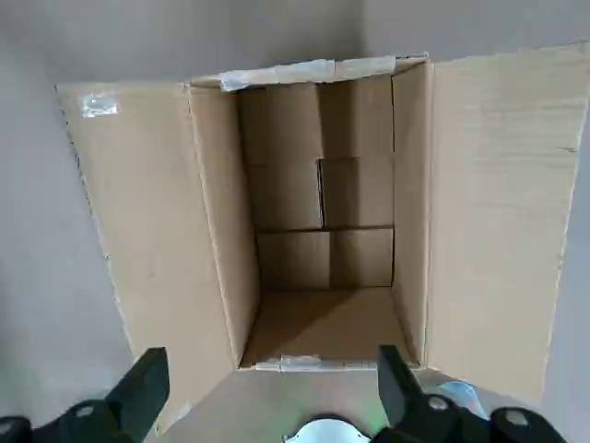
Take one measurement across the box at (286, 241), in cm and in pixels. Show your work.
Physical size ≈ 39.4 cm
Edges: (105, 254), (566, 223)
Size in pixels = √((566 - 105)² + (254 - 223)²) = 462 px
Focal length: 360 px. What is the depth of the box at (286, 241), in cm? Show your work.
Depth = focal length · physical size / size in pixels = 360 · 39.4 / 462 = 30.7 cm
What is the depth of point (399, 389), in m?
0.107
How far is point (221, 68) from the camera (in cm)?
52.3
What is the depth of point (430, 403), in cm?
9.6
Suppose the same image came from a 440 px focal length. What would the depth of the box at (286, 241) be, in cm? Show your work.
Depth = focal length · physical size / size in pixels = 440 · 39.4 / 462 = 37.5 cm
